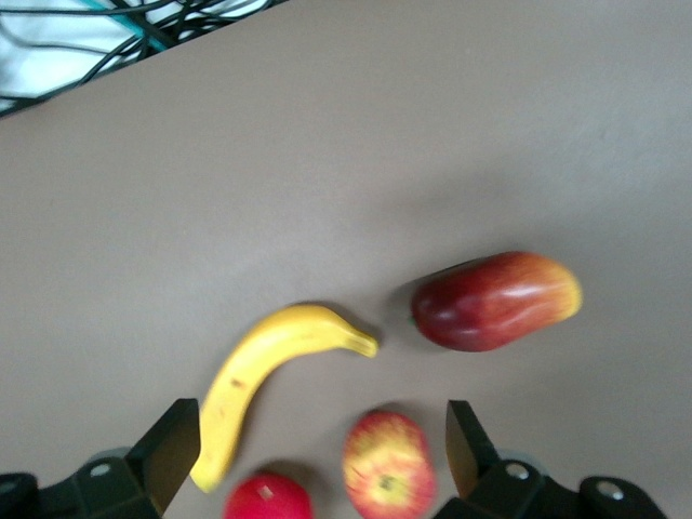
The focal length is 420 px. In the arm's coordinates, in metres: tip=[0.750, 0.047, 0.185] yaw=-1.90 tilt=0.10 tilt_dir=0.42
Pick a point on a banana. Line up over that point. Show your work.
Banana: at (298, 330)
Spot straight below the gripper: (350, 342)
Offset right in the image ≈ -0.038 m
Offset up in the image ≈ 0.011 m
Image right, in the arm's axes = (cos(yaw), sin(yaw)) = (cos(-1.90), sin(-1.90)) = (-0.323, -0.946)
Image up, in the arm's axes = (-sin(yaw), cos(yaw)) = (0.946, -0.323)
Move = offset right * image right + offset up * image up = -0.038 * (-0.323, -0.946) + 0.011 * (0.946, -0.323) = (0.023, 0.032) m
Target = tip + move = (0.750, 0.047) + (0.023, 0.032) = (0.773, 0.079) m
Distance to move = sqrt(0.023^2 + 0.032^2) = 0.039 m
Lined up to begin with (within 0.02 m)? 0.039 >= 0.02, so no
